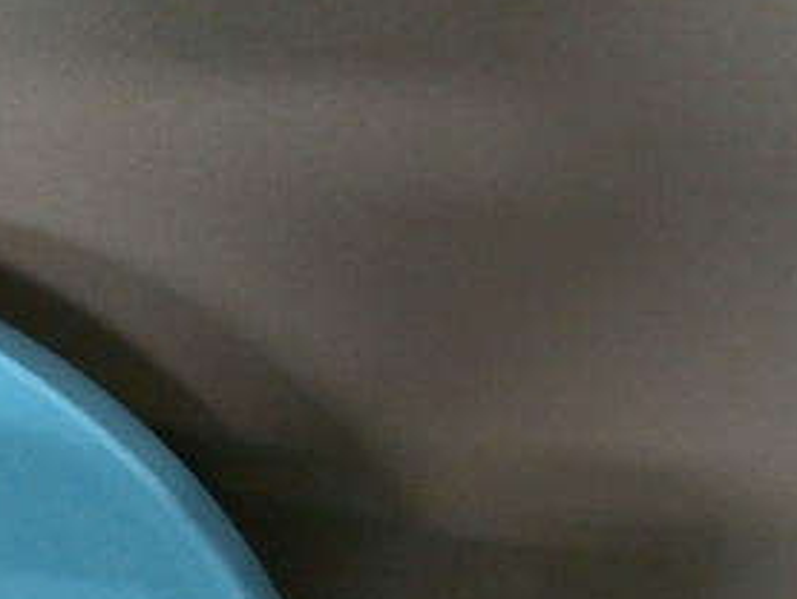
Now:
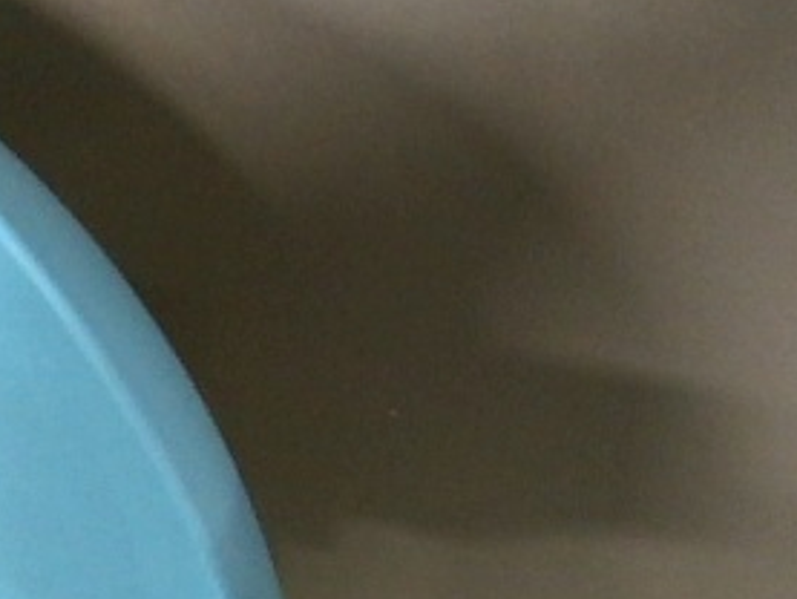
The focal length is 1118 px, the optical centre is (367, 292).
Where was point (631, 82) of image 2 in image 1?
[270, 64]
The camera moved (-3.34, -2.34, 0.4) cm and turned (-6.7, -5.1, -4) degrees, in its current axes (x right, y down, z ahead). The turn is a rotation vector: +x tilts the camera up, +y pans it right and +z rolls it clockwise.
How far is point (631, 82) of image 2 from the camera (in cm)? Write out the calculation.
In image 1: (270, 64)
Lens distortion: small
Corrected for the turn = (270, 64) rotated by (6.7, 5.1, 4) degrees = (390, -78)
Disparity in x = 390 - 631 = -241 px
Pixels from centre = 390 - 367 = 23 px
Depth = (focal length × move right - pixels from centre × move ahead) / disparity = (1118 × (-3.34) - 23 × 0.4) / (-241) = (-3734.12 - 9.2) / (-241) = -3743.32 / (-241) = 15.5 cm
